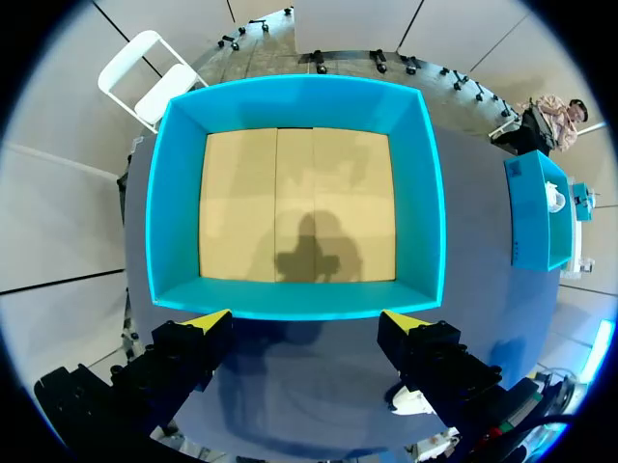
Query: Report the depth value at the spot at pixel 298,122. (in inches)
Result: 12.6 inches
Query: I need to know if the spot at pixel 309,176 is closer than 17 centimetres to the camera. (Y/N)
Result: N
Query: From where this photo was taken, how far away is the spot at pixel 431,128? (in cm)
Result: 20.7 centimetres
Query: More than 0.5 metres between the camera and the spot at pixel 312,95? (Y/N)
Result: N
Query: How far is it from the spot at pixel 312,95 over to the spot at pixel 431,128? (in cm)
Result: 17.0 centimetres
